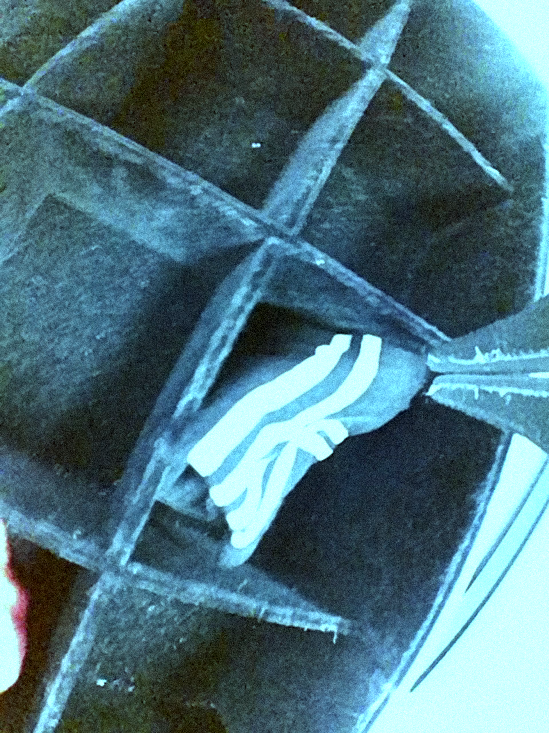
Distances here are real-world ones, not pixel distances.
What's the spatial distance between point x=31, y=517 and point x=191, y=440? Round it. 4 centimetres
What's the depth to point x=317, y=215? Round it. 16 centimetres
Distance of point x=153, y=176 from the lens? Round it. 8 centimetres
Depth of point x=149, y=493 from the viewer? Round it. 8 centimetres
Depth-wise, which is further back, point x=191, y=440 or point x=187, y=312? Point x=187, y=312
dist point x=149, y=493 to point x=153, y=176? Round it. 7 centimetres
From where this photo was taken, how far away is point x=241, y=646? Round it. 14 centimetres
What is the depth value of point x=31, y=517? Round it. 7 centimetres
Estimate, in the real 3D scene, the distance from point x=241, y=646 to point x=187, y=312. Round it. 14 centimetres
